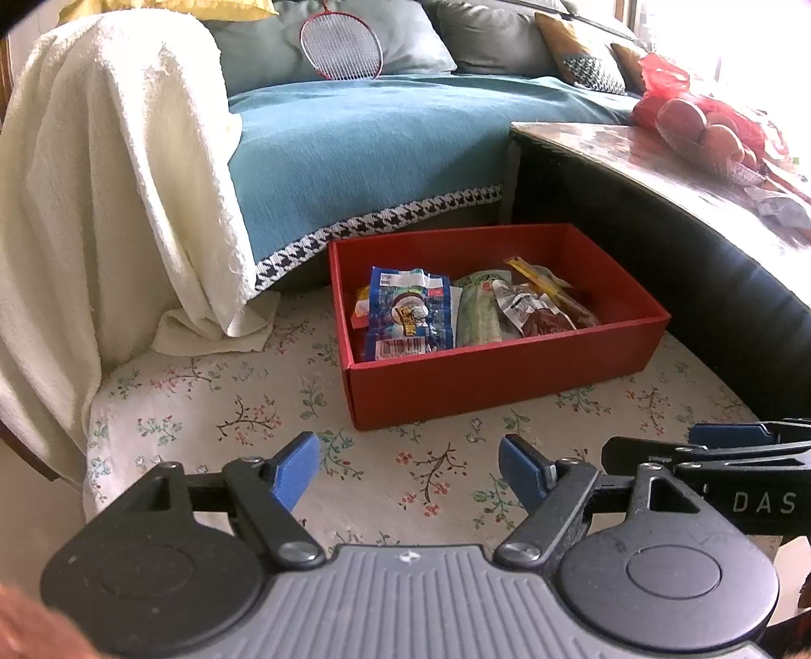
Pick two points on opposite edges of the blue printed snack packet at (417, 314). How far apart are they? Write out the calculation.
True size ≈ 6.8 cm
Endpoints: (369, 313), (451, 316)
Size in the image = √((451 - 369)² + (316 - 313)²) = 82 px
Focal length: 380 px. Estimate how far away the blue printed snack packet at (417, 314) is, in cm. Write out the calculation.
Depth = focal length × true size / size in the image = 380 × 6.8 / 82 = 31.5 cm
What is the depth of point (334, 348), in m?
0.35
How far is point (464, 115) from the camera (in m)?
0.41
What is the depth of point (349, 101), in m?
0.48
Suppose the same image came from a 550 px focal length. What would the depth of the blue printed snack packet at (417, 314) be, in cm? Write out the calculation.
Depth = focal length × true size / size in the image = 550 × 6.8 / 82 = 45.6 cm
